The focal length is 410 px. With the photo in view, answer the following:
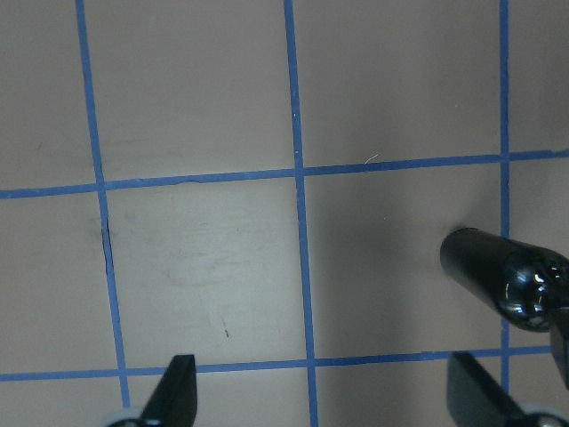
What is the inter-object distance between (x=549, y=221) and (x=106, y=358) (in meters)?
0.571

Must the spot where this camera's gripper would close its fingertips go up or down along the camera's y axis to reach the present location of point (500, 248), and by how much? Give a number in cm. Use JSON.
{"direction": "up", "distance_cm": 2.6}

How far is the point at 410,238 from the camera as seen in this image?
49.5 cm

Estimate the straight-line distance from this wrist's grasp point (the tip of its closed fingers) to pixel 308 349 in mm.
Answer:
371

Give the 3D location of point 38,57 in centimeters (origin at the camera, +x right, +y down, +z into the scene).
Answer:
(-29.2, -18.2, 47.9)

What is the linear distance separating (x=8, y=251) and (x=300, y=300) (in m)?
0.367

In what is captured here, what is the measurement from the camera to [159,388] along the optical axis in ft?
0.395

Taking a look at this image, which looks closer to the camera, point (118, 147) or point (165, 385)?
point (165, 385)

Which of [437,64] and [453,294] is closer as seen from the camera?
[437,64]

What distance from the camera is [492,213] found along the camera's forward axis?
48.8 cm

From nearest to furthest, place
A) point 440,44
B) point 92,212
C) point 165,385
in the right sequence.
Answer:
point 165,385 < point 440,44 < point 92,212

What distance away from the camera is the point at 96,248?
505 mm

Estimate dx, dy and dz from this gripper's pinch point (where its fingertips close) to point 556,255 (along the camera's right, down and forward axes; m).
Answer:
(0.208, -0.023, 0.175)

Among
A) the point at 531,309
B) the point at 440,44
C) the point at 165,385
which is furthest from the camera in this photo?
the point at 440,44

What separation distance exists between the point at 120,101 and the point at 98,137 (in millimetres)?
50

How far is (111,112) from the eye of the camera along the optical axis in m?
0.485

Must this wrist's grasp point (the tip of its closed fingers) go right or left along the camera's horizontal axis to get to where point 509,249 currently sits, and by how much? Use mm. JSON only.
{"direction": "right", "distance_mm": 183}

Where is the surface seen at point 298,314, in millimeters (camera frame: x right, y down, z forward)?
(12, 126, 509)

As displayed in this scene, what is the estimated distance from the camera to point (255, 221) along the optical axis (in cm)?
49.7

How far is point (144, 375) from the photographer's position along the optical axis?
1.717 feet

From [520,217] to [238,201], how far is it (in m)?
0.336

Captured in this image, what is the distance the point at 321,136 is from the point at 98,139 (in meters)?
0.265

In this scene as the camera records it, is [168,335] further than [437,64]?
Yes

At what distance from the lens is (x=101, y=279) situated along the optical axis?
0.509m

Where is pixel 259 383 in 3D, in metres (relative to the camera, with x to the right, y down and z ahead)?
(-0.037, 0.217, 0.521)

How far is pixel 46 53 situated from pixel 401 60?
1.352ft

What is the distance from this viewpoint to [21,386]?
52.9 centimetres
